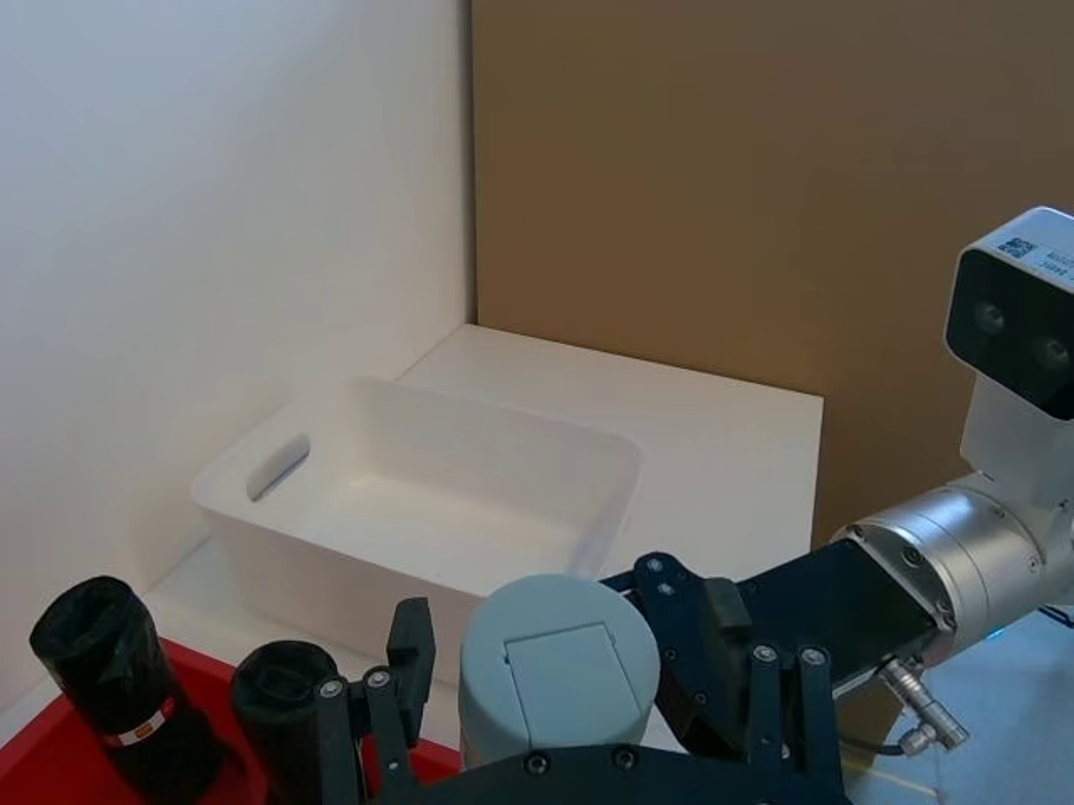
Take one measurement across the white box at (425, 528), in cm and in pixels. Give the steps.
Real size: about 30.7 cm
Endpoints: (205, 470), (594, 574)
Size in pixels = sqrt((594 - 205)^2 + (574 - 470)^2) = 403 px
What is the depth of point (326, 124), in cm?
60.8
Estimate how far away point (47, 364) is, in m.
0.42
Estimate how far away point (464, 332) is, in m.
0.93
